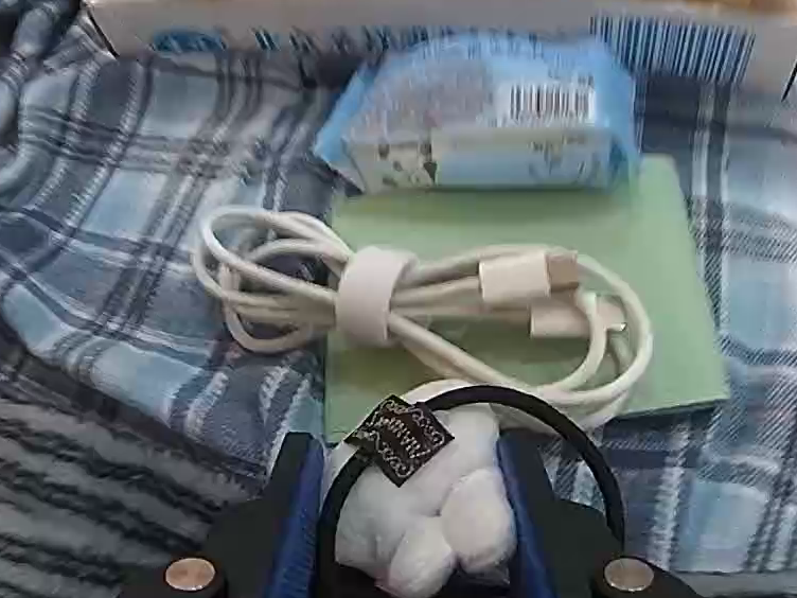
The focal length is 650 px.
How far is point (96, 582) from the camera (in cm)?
10.2
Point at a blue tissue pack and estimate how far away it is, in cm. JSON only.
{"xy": [481, 110], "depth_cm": 15.4}
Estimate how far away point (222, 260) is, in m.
0.152
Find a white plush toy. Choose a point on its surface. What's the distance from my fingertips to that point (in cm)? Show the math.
Where the fingertips would meet: at (413, 462), depth ≈ 12.9 cm
White plush toy: at (428, 527), depth ≈ 10.4 cm
Forward = object depth − fingertip depth = 10.4 − 12.9 = -2.5 cm
Right of the fingertips ≈ 0.2 cm
Down from the fingertips ≈ 0.5 cm
Distance = √(forward² + right² + down²) = √((-2.5)² + 0.2² + 0.5²) = 2.6 cm
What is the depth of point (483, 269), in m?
0.140
